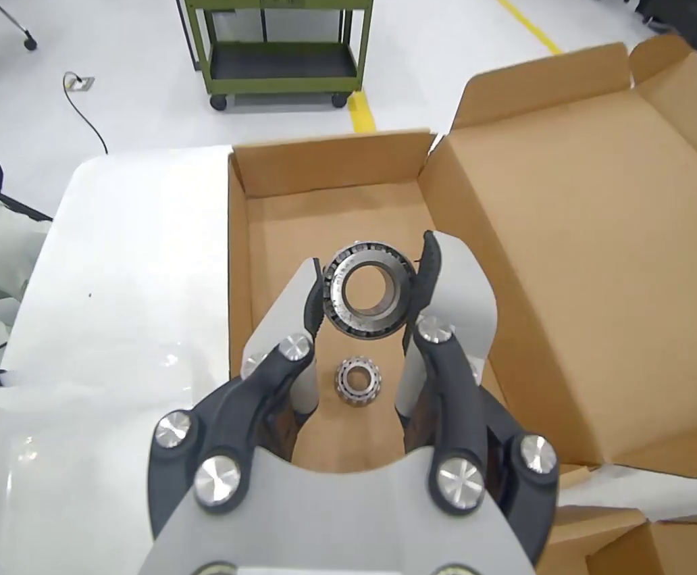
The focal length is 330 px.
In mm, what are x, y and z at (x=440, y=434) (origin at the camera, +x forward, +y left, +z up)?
(67, -18, -30)

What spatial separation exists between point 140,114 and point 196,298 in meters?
1.441

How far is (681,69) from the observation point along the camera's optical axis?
0.264 meters

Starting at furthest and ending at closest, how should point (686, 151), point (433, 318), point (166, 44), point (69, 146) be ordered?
point (166, 44) → point (69, 146) → point (686, 151) → point (433, 318)

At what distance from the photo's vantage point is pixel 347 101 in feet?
4.554

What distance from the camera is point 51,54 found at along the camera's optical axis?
1.490 meters

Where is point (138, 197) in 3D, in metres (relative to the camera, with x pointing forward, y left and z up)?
(0.355, 0.240, 0.101)

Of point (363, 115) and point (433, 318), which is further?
point (363, 115)

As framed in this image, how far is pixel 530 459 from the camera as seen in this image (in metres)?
0.067

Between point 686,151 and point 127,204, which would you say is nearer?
point 686,151

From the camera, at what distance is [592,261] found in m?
0.237

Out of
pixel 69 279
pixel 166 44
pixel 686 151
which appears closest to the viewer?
pixel 686 151

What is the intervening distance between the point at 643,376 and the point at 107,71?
214.7cm

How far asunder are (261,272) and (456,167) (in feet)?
0.706

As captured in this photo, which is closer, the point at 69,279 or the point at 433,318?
the point at 433,318

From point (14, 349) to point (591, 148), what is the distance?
0.553m

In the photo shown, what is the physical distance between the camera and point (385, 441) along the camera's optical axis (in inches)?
9.86

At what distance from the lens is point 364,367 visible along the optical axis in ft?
0.852

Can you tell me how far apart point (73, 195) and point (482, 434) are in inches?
18.41

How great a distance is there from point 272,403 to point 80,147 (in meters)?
1.622

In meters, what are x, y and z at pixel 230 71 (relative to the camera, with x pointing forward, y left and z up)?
(1.228, 0.488, 0.875)

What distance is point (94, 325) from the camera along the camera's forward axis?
289 mm

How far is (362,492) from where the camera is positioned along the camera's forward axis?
5.9cm
